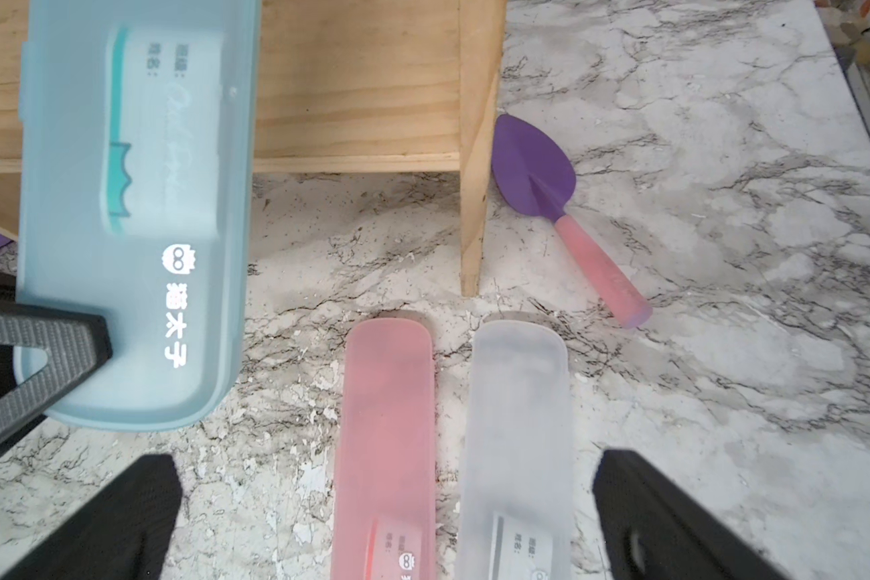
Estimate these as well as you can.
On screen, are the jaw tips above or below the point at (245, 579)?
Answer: Above
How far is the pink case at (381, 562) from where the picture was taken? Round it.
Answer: 32 centimeters
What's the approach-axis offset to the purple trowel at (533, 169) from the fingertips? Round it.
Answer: 35 centimeters
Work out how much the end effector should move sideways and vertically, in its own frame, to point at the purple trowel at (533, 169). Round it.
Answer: Right: 15 centimeters / down: 6 centimeters
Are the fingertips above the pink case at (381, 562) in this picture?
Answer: Yes
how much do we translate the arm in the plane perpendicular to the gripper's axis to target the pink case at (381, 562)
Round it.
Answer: Right: 0 centimeters / down: 26 centimeters
